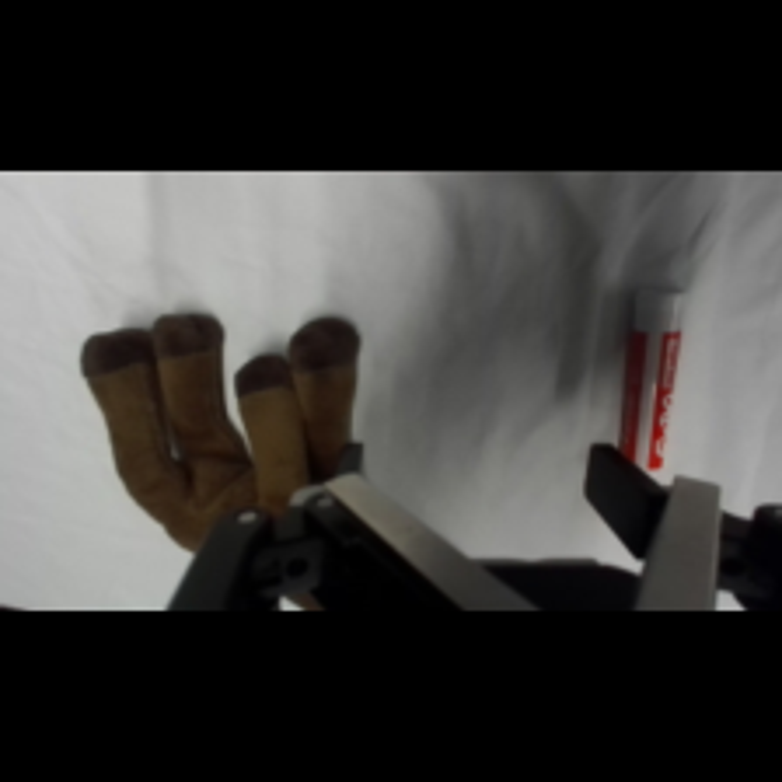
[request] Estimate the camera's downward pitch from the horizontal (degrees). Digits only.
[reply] 71
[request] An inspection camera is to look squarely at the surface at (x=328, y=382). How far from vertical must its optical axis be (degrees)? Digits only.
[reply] 20
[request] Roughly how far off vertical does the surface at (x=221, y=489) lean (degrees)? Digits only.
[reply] 38
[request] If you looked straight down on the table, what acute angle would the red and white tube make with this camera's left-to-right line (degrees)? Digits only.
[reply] 85
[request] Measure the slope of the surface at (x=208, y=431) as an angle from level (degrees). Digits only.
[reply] 39
